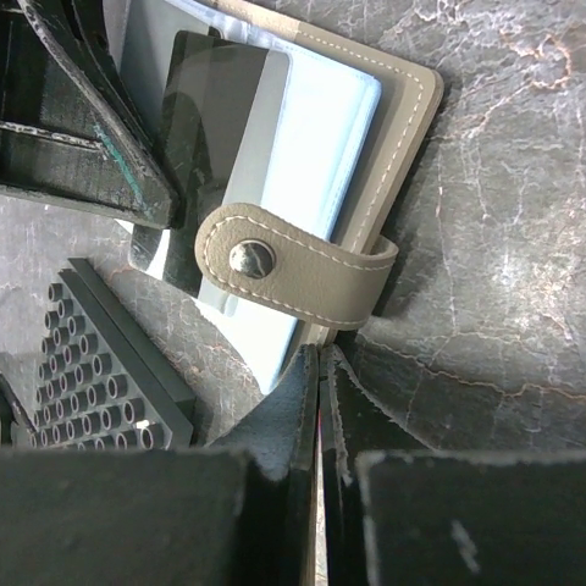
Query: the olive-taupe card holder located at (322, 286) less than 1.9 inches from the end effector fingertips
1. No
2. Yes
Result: 2. Yes
